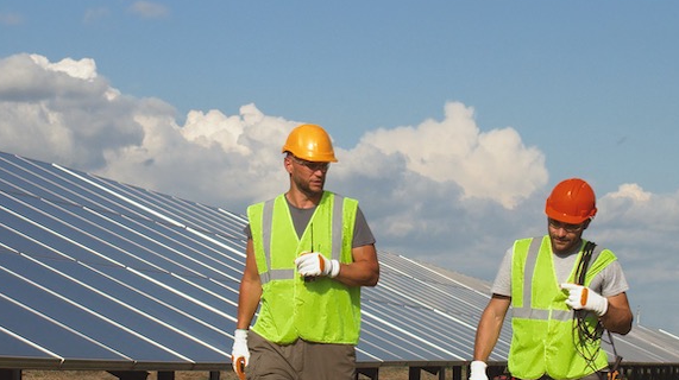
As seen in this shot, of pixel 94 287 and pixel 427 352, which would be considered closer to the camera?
pixel 94 287

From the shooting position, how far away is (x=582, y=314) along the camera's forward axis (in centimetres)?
740

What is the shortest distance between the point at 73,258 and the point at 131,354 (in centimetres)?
310

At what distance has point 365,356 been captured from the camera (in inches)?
492

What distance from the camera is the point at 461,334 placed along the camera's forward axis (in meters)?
19.3

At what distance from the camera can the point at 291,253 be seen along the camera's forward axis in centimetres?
756

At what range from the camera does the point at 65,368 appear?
8.09 metres

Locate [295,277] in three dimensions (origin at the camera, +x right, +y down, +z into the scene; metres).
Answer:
(-0.24, 0.48, 7.52)

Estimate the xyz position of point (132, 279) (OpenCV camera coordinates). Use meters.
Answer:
(-1.85, 0.80, 12.22)

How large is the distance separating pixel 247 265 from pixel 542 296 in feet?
5.46

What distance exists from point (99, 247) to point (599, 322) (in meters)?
6.84

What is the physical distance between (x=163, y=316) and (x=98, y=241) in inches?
109

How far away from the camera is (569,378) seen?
741 cm

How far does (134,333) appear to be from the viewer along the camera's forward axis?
9.81 metres

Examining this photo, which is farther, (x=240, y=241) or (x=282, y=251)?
(x=240, y=241)

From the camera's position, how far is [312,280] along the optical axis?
24.8ft

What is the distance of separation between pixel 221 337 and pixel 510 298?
3973mm

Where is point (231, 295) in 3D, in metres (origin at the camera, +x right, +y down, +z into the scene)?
(-1.11, 1.08, 14.07)

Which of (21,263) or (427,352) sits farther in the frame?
(427,352)

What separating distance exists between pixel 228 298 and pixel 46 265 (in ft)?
9.83

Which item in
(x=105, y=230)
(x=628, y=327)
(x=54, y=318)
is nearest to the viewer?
(x=628, y=327)

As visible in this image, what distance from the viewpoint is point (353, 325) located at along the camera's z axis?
7.73 meters

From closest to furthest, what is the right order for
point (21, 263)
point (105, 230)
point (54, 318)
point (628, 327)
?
point (628, 327) → point (54, 318) → point (21, 263) → point (105, 230)
